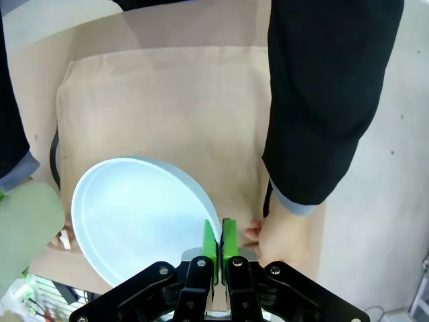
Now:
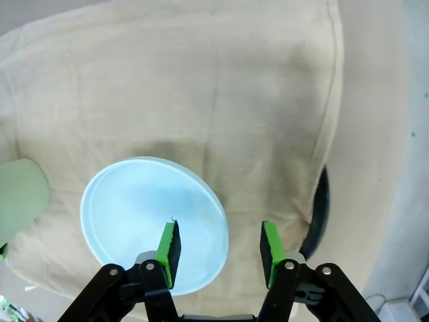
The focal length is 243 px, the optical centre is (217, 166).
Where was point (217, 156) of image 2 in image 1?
[222, 132]
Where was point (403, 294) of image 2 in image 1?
[402, 305]
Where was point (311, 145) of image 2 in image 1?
[268, 123]
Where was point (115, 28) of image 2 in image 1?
[170, 69]
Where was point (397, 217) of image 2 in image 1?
[385, 229]
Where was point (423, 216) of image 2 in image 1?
[411, 226]
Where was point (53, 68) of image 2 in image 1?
[131, 86]
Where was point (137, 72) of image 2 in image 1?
[182, 91]
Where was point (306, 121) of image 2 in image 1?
[264, 112]
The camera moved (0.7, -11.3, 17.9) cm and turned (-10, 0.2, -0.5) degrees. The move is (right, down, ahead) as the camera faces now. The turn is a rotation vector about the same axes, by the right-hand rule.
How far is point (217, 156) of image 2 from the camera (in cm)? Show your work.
In image 1: (222, 132)
Lens distortion: small
With the camera's turn undone = (222, 132) rotated by (10, -0.2, 0.5) degrees = (222, 87)
Parallax in y = 87 − 156 = -69 px
Pixels from centre = 87 − 166 = -79 px
Depth = (focal length × move down − pixels from centre × move ahead) ÷ parallax = (243 × (-11.3) − (-79) × 17.9) ÷ (-69) = (-2745.9 − (-1414.1)) ÷ (-69) = -1331.8 ÷ (-69) = 19.3 cm
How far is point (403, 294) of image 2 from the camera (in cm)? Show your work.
In image 1: (402, 305)
Lens distortion: too large to triangulate
Depth by eye ≈ 127.6 cm
